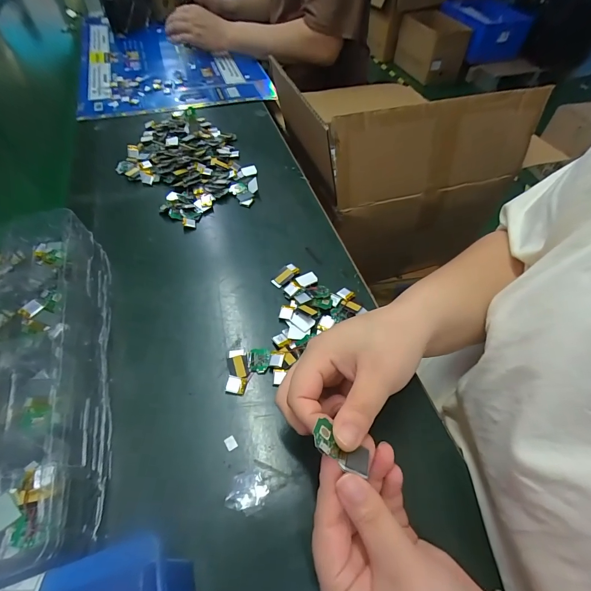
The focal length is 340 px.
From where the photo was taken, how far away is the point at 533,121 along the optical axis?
0.543 metres

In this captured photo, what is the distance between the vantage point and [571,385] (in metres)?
0.181

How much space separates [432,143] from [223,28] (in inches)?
23.48

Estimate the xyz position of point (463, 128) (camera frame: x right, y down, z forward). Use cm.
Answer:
(25.7, -25.6, 51.7)

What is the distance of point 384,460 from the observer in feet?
0.698

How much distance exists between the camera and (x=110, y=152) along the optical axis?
521 millimetres

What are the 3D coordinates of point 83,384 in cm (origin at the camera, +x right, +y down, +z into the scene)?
(-16.7, 7.0, 26.5)

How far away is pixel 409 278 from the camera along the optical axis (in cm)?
74.6

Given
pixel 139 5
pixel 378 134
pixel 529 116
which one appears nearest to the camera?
pixel 378 134

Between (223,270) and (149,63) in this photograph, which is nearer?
(223,270)

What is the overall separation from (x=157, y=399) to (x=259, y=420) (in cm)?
9.5

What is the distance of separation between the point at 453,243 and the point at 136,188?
2.000ft

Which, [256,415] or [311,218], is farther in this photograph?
[311,218]

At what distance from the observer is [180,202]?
18.15 inches

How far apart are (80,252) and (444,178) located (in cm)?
53.3

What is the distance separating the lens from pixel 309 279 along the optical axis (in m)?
0.384

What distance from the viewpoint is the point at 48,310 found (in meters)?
0.299

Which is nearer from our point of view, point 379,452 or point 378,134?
point 379,452

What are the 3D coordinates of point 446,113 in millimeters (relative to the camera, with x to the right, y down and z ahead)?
(224, -269, 498)

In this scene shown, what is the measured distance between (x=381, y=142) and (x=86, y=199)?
16.75 inches

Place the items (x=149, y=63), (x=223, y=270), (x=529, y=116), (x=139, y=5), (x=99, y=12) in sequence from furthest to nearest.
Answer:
(x=99, y=12) > (x=139, y=5) > (x=149, y=63) > (x=529, y=116) > (x=223, y=270)

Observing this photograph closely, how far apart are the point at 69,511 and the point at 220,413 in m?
0.118

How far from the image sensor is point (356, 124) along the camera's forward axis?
1.522ft
